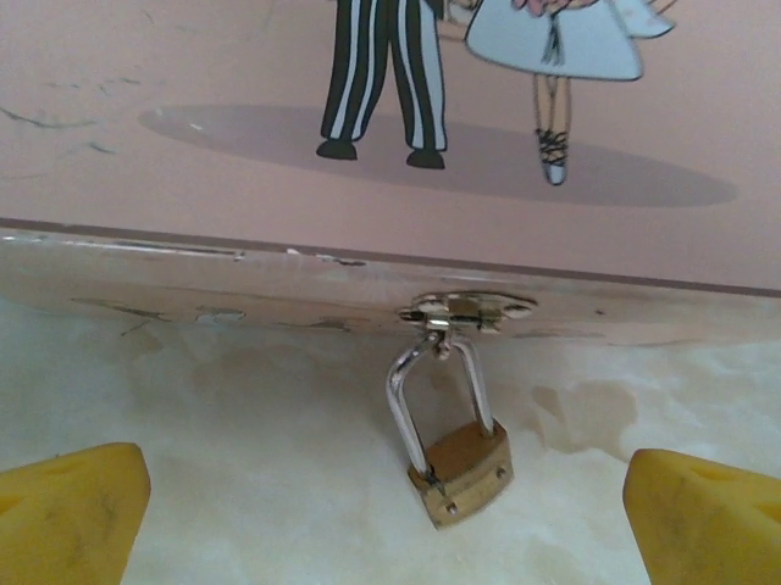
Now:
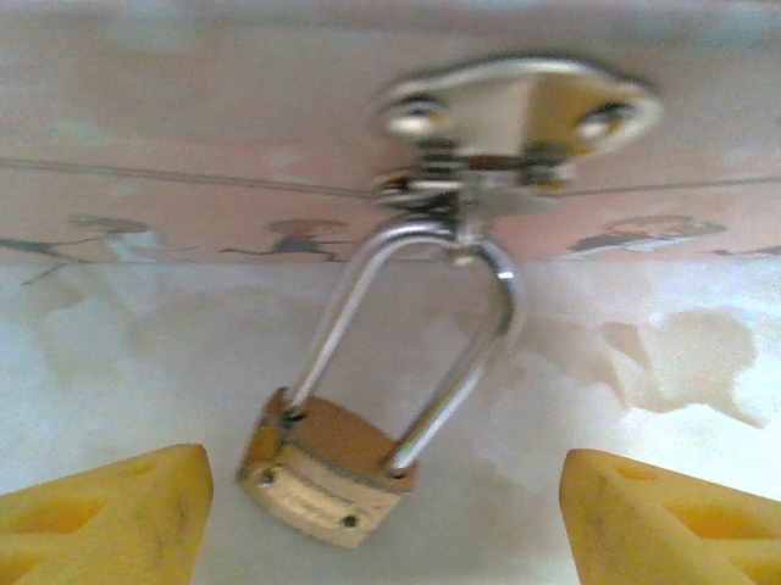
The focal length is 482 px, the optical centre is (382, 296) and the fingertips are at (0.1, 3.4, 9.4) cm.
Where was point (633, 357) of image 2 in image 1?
[553, 413]
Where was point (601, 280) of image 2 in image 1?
[533, 356]
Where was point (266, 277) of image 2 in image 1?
[297, 340]
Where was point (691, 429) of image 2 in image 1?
[590, 466]
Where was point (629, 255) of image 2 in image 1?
[551, 341]
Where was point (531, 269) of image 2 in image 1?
[487, 348]
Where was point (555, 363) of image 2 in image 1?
[500, 415]
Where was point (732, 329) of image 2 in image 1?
[622, 396]
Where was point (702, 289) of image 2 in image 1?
[602, 366]
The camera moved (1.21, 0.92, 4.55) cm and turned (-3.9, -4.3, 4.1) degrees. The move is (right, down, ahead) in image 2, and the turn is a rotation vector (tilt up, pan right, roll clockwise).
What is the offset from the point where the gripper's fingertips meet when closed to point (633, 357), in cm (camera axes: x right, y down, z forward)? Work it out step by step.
In image 1: (553, 413)
Lens distortion: small
Without the rotation = (553, 413) rotated by (3.9, 4.3, -4.1) degrees = (599, 368)
Disparity in x = 599 - 633 = -34 px
Pixels from centre = 599 - 382 = 217 px
Depth = (focal length * move right - pixels from centre * move ahead) / disparity = (482 * 1.21 - 217 * 4.55) / (-34) = (583.22 - 987.35) / (-34) = -404.13 / (-34) = 11.9 cm
Right of the camera = (x - centre x) * depth / focal length = (633 - 382) * 11.9 / 482 = 6.2 cm
Down from the camera = (y - centre y) * depth / focal length = (357 - 296) * 11.9 / 482 = 1.5 cm
From the fingertips = (right, down, depth) - fingertips = (6.2, 1.5, 11.9) - (0.1, 3.4, 9.4) = (6.1, -1.9, 2.5) cm
Would closing now pinch that exact spot? no
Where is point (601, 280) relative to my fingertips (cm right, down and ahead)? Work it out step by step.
In image 1: (533, 356)
Lens distortion: small
Without the rotation = (533, 356) rotated by (3.9, 4.3, -4.1) degrees = (576, 312)
Disparity in y = 312 - 280 = 32 px
Pixels from centre = 312 - 296 = 16 px
Depth = (focal length * move down - pixels from centre * move ahead) / disparity = (482 * 0.92 - 16 * 4.55) / 32 = (443.44 - 72.8) / 32 = 370.64 / 32 = 11.6 cm
Right of the camera = (x - centre x) * depth / focal length = (601 - 382) * 11.6 / 482 = 5.3 cm
Down from the camera = (y - centre y) * depth / focal length = (280 - 296) * 11.6 / 482 = -0.4 cm
From the fingertips = (right, down, depth) - fingertips = (5.3, -0.4, 11.6) - (0.1, 3.4, 9.4) = (5.2, -3.8, 2.2) cm
Would closing now pinch that exact spot? no
